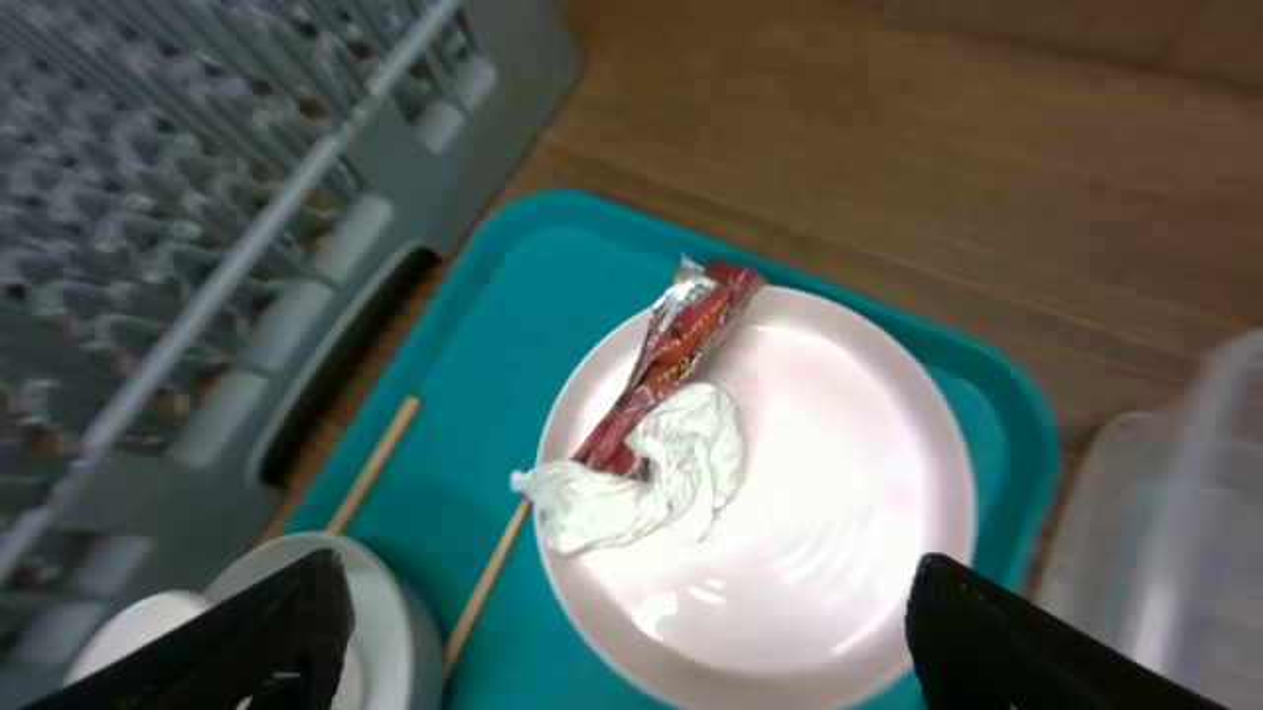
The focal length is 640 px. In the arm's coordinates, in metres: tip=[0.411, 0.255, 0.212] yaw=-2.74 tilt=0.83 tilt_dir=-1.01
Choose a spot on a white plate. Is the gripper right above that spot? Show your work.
White plate: at (746, 620)
Where the gripper would land: (706, 605)
Error right in the picture ~ 0.017 m
Error up in the picture ~ -0.006 m
Picture right, in the arm's axes = (cos(yaw), sin(yaw)) = (cos(-2.74), sin(-2.74)) = (-0.920, -0.391)
Picture up, in the arm's axes = (-sin(yaw), cos(yaw)) = (0.391, -0.920)
Move = error right * picture right + error up * picture up = 0.017 * (-0.920, -0.391) + (-0.006) * (0.391, -0.920) = (-0.018, -0.001) m
Target = tip + move = (0.411, 0.255) + (-0.018, -0.001) = (0.393, 0.254) m
Length of the move = sqrt((-0.018)**2 + (-0.001)**2) = 0.018 m
Lined up (within 0.02 m)? 0.018 < 0.02, so yes
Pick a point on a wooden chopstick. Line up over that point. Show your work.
Wooden chopstick: at (409, 405)
Where the gripper would land: (706, 605)
Error right in the picture ~ -0.155 m
Error up in the picture ~ 0.098 m
Picture right, in the arm's axes = (cos(yaw), sin(yaw)) = (cos(-2.74), sin(-2.74)) = (-0.920, -0.391)
Picture up, in the arm's axes = (-sin(yaw), cos(yaw)) = (0.391, -0.920)
Move = error right * picture right + error up * picture up = -0.155 * (-0.920, -0.391) + 0.098 * (0.391, -0.920) = (0.181, -0.030) m
Target = tip + move = (0.411, 0.255) + (0.181, -0.030) = (0.592, 0.225) m
Length of the move = sqrt(0.181**2 + (-0.030)**2) = 0.183 m
Already lined up (within 0.02 m)? 0.183 >= 0.02, so no
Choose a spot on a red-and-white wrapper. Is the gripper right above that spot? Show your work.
Red-and-white wrapper: at (699, 306)
Where the gripper would land: (706, 605)
Error right in the picture ~ 0.004 m
Error up in the picture ~ 0.121 m
Picture right, in the arm's axes = (cos(yaw), sin(yaw)) = (cos(-2.74), sin(-2.74)) = (-0.920, -0.391)
Picture up, in the arm's axes = (-sin(yaw), cos(yaw)) = (0.391, -0.920)
Move = error right * picture right + error up * picture up = 0.004 * (-0.920, -0.391) + 0.121 * (0.391, -0.920) = (0.044, -0.113) m
Target = tip + move = (0.411, 0.255) + (0.044, -0.113) = (0.455, 0.142) m
Length of the move = sqrt(0.044**2 + (-0.113)**2) = 0.121 m
Lined up (within 0.02 m)? 0.121 >= 0.02, so no
